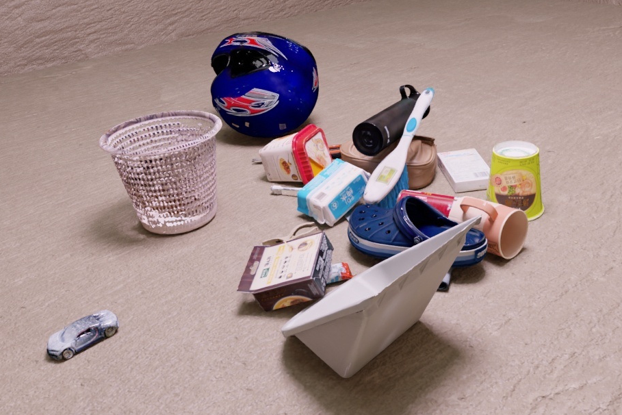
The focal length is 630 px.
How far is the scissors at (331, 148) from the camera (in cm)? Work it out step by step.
Opposite edges: (252, 158), (340, 151)
Real size parallel to the image plane ≈ 21.1 cm
Size in pixels = √((340 − 252)² + (158 − 151)²) = 88 px
Distance = focal length × real size / size in pixels = 630 × 21.1 / 88 = 151.1 cm
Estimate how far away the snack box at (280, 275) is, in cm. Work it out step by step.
Opposite edges: (242, 273), (330, 273)
Real size parallel to the image plane ≈ 13.5 cm
Size in pixels = 330 − 242 = 88 px
Distance = focal length × real size / size in pixels = 630 × 13.5 / 88 = 96.6 cm
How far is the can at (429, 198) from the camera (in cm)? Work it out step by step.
Opposite edges: (400, 191), (451, 207)
Real size parallel to the image plane ≈ 9.8 cm
Size in pixels = √((451 − 400)² + (207 − 191)²) = 53 px
Distance = focal length × real size / size in pixels = 630 × 9.8 / 53 = 116.5 cm
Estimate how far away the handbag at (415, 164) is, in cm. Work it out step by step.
Opposite edges: (341, 158), (437, 151)
Real size parallel to the image plane ≈ 20.5 cm
Size in pixels = √((437 − 341)² + (158 − 151)²) = 96 px
Distance = focal length × real size / size in pixels = 630 × 20.5 / 96 = 134.5 cm
